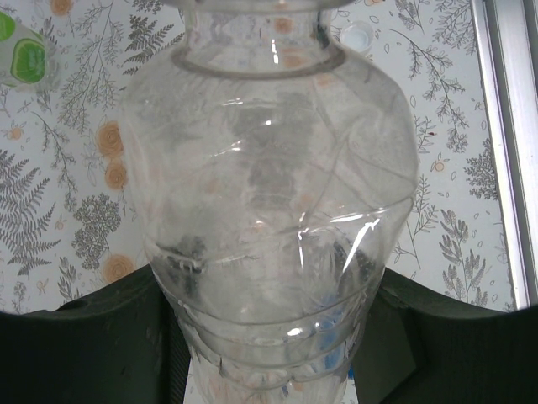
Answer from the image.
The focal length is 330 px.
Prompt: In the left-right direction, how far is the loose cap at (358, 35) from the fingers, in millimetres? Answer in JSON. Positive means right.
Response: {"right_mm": 83}

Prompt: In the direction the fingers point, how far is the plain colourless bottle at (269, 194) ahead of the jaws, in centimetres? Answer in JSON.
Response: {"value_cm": 13.4}

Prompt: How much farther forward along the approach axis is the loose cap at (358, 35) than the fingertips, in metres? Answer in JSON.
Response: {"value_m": 0.238}

